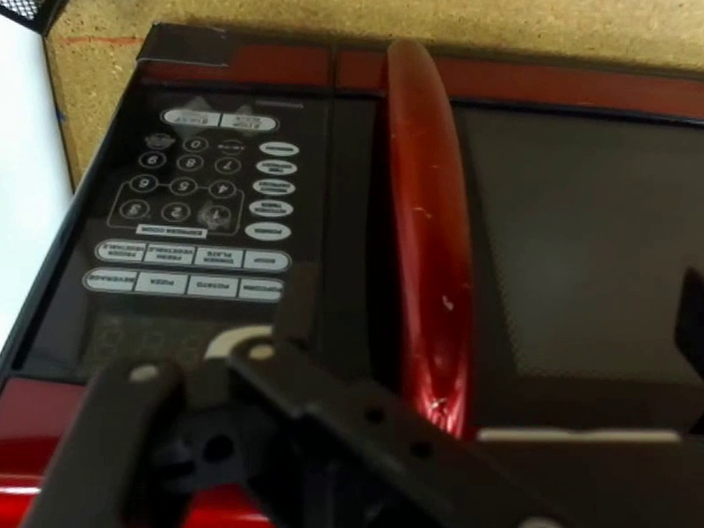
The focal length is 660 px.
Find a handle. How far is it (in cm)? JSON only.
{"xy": [431, 231], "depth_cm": 20.9}
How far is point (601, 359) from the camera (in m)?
0.238
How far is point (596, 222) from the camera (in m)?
0.287
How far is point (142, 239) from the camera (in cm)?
25.1
